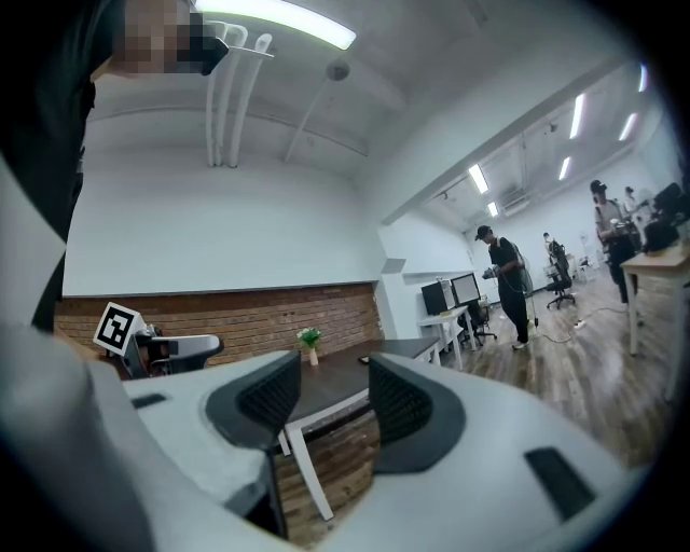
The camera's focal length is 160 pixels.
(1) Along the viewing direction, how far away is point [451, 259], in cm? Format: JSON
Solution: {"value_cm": 355.8}
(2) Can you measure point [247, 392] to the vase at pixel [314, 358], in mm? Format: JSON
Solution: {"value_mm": 1304}
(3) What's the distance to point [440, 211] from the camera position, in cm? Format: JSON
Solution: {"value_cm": 376.5}
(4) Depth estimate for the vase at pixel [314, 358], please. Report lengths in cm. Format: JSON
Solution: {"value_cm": 119.6}
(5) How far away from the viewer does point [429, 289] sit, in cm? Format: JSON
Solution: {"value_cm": 240.0}
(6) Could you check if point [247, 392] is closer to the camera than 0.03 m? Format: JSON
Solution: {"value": false}
